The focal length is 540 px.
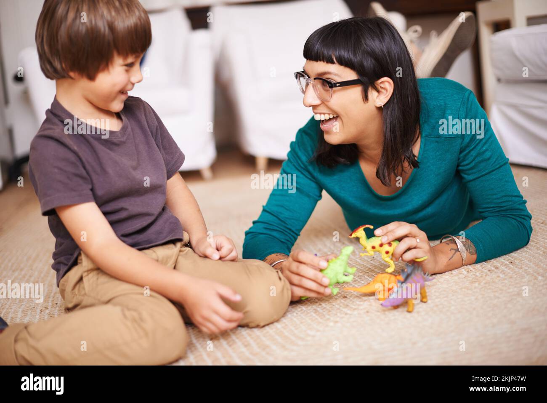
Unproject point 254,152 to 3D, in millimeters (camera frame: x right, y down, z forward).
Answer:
(-91, -232, 2561)

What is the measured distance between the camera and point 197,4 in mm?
3330

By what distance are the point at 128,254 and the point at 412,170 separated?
66 centimetres

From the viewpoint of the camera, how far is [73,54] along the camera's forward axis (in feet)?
2.84

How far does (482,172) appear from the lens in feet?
3.83

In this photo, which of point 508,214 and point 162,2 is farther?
point 162,2

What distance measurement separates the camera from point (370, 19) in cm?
113

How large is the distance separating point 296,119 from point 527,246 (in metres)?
1.44

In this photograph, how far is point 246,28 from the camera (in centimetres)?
271

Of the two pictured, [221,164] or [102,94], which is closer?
[102,94]

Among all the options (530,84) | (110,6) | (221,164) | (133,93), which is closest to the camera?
(110,6)

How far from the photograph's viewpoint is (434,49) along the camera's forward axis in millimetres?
2031

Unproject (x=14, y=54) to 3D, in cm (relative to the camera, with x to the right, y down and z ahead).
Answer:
(-161, -91, 334)

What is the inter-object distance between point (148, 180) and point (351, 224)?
64 centimetres

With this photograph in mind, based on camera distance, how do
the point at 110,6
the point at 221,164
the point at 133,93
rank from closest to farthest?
1. the point at 110,6
2. the point at 133,93
3. the point at 221,164

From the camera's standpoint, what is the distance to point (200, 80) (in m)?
2.50

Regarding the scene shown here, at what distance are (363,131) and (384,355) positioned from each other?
0.51 metres

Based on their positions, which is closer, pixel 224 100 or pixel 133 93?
pixel 133 93

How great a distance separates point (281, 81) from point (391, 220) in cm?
136

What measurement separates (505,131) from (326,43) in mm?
1350

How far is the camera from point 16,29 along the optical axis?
10.9ft

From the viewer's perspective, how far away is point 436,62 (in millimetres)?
2021

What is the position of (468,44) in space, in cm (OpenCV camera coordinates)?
(76, -61, 210)
